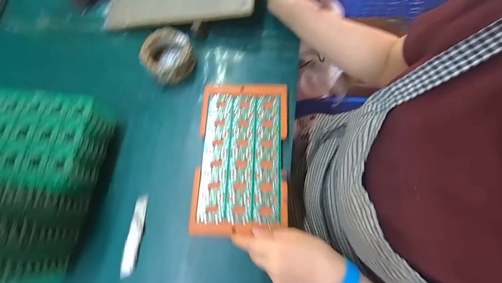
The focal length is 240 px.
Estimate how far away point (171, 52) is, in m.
0.407
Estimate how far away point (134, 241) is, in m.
0.346
